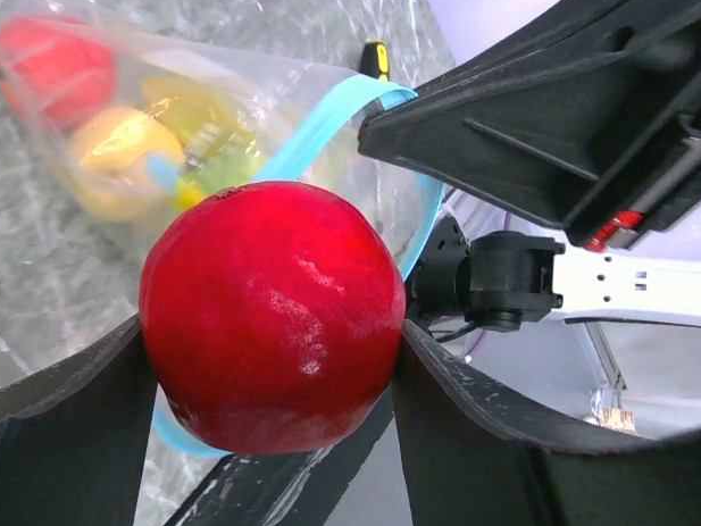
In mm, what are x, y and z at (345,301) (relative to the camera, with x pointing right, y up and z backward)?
(-1, -9, -109)

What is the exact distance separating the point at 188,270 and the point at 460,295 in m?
0.417

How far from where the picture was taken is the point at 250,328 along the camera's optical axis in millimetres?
102

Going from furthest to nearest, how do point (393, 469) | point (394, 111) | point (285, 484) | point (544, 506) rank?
point (393, 469)
point (285, 484)
point (394, 111)
point (544, 506)

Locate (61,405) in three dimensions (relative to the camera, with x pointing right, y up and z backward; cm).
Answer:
(-4.7, -2.3, -7.5)

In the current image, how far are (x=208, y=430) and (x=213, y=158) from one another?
144 mm

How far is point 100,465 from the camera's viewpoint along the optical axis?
0.089 metres

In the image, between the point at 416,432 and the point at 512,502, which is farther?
the point at 416,432

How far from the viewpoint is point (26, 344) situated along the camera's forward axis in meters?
0.291

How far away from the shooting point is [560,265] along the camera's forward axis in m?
0.441

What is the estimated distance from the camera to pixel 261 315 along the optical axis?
10.2 centimetres

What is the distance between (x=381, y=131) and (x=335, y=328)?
8.8cm

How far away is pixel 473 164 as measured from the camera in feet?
0.594

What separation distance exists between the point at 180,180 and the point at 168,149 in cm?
1.6

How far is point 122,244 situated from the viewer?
13.30 inches

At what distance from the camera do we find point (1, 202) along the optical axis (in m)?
0.288

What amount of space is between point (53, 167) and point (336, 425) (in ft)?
0.934

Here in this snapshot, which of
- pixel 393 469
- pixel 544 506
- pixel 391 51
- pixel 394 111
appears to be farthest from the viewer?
pixel 391 51

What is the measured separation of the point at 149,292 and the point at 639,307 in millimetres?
425

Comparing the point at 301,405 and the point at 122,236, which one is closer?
the point at 301,405

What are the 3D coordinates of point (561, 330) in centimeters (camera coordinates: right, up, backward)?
(32.2, -10.4, -78.8)

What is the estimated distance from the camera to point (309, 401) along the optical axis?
0.109 meters

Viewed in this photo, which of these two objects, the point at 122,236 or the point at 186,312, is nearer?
the point at 186,312
